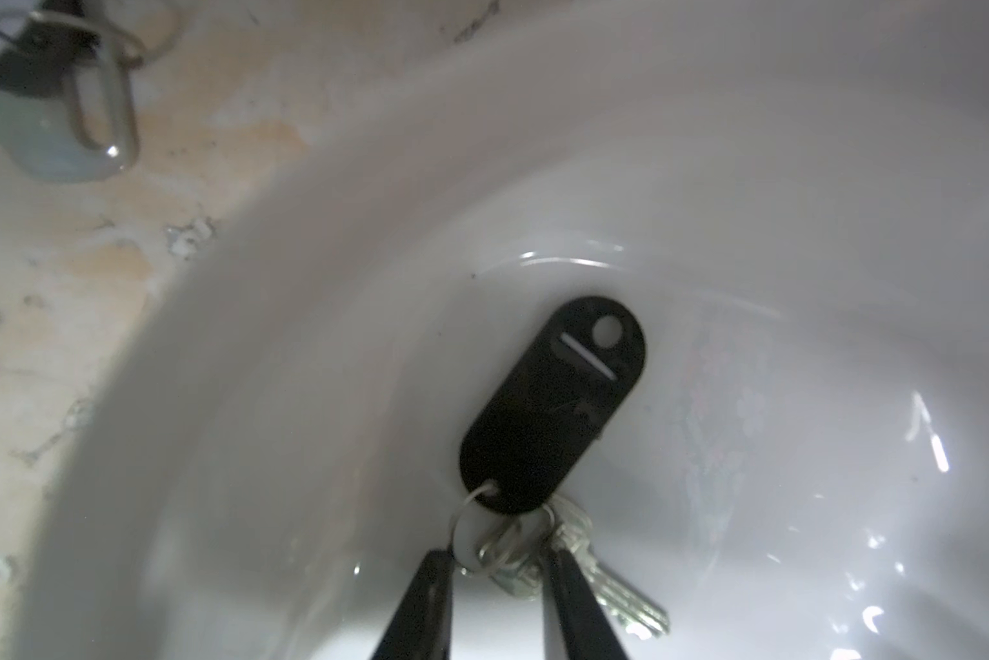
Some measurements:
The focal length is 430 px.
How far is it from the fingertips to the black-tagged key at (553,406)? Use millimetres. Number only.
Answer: 39
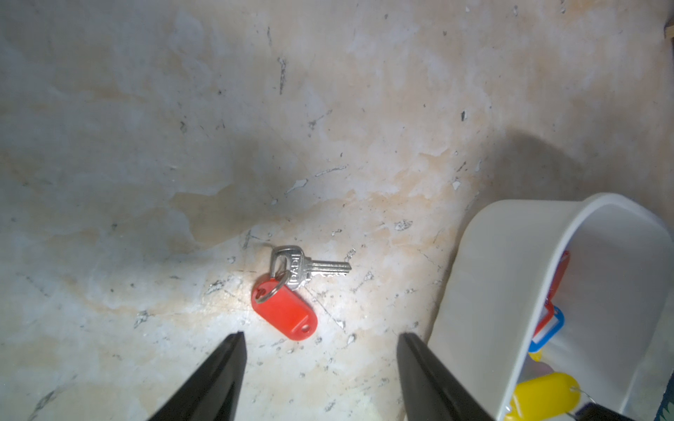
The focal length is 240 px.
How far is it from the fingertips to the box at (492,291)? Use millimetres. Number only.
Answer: 114
